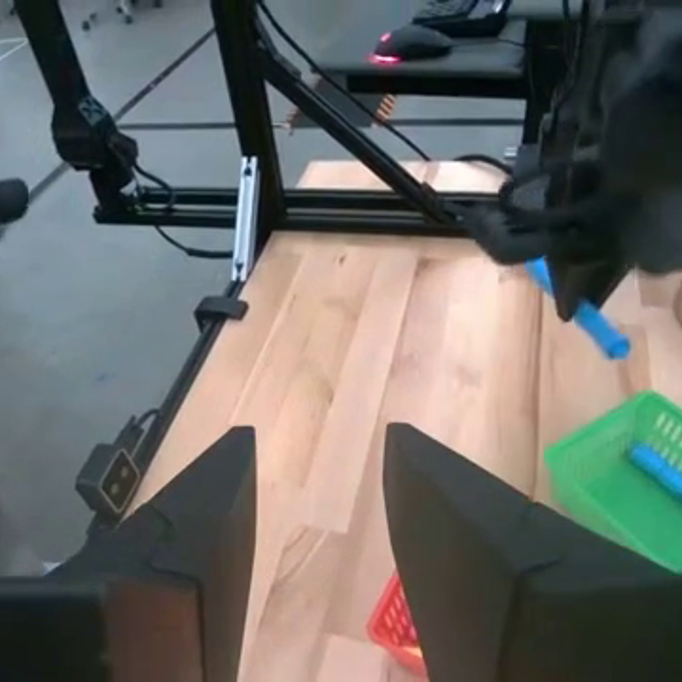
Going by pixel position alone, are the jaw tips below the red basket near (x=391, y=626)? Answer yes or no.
No.
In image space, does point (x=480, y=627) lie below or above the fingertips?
Point (x=480, y=627) appears below the fingertips in the photo.
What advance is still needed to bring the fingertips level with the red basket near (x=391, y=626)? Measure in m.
The red basket near (x=391, y=626): 0.214 meters.
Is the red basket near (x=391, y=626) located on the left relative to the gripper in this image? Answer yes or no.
no
